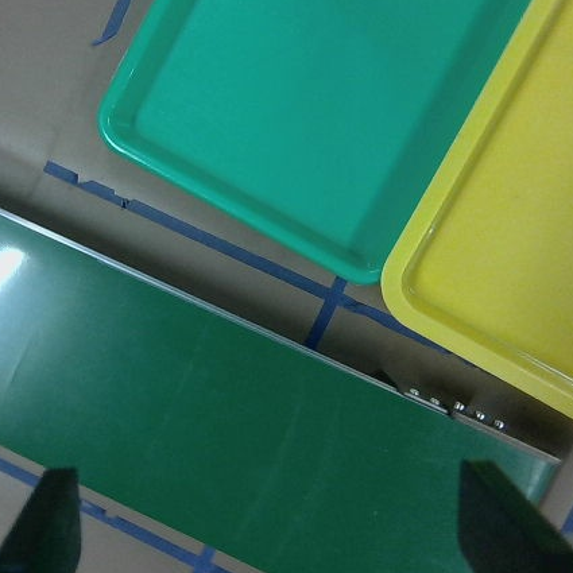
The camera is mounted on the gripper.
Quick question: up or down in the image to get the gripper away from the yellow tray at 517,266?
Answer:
down
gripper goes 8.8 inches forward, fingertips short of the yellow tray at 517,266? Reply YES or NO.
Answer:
YES
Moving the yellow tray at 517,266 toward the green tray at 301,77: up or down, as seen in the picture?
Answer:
up
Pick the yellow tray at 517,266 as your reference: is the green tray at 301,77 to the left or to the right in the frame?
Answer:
left
